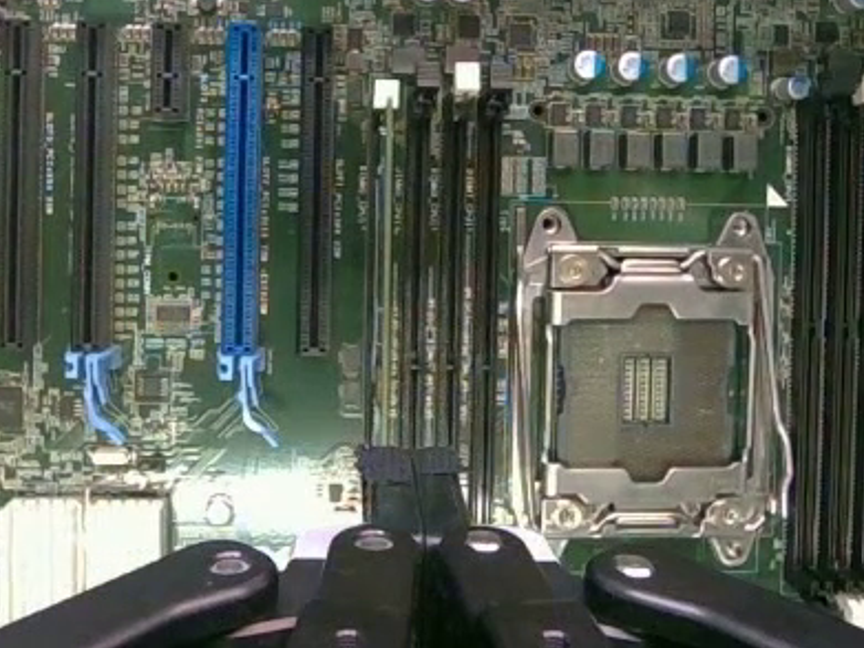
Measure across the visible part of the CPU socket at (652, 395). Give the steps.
True span ≈ 8.2 cm
Opposite edges: (649, 534), (656, 246)
Span in pixels = √((656 − 649)² + (534 − 246)²) = 288 px
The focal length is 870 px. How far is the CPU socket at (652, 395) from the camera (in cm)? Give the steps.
Distance from the camera = focal length × true span ÷ span in pixels = 870 × 8.2 ÷ 288 = 24.8 cm
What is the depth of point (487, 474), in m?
0.248
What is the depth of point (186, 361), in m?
0.247
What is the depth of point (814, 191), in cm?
25.0
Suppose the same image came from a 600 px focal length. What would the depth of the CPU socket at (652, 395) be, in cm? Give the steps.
Distance from the camera = focal length × true span ÷ span in pixels = 600 × 8.2 ÷ 288 = 17.1 cm
